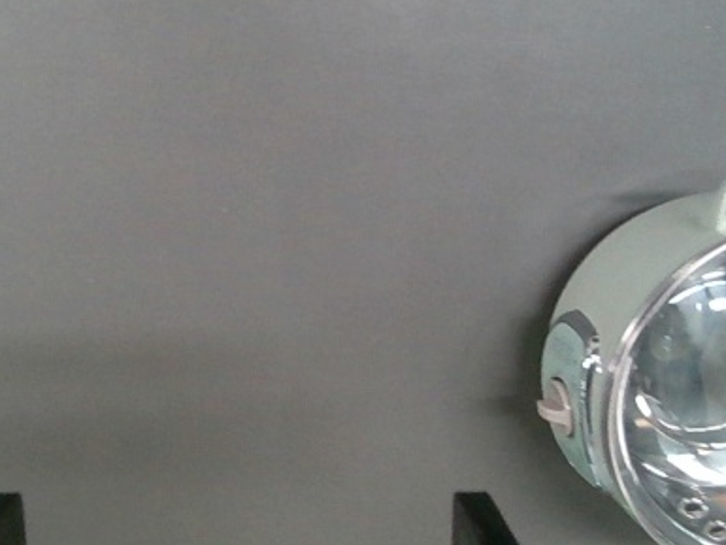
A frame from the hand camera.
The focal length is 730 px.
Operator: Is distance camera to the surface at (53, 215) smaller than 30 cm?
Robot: no
